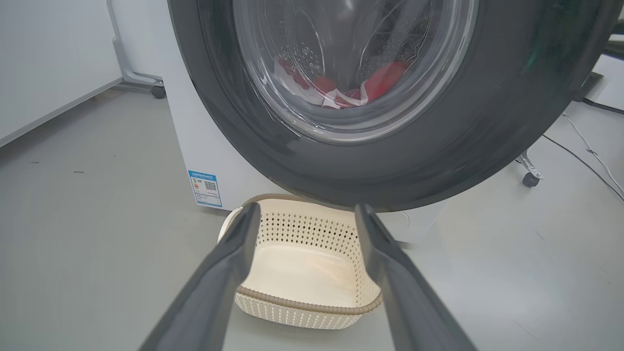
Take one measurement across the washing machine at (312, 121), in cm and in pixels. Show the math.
Actual size ≈ 55.5 cm
Endpoints: (173, 121), (553, 121)
Size in pixels = 553 − 173 = 380 px
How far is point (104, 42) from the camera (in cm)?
88.7
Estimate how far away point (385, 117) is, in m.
0.402
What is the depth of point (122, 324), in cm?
40.5
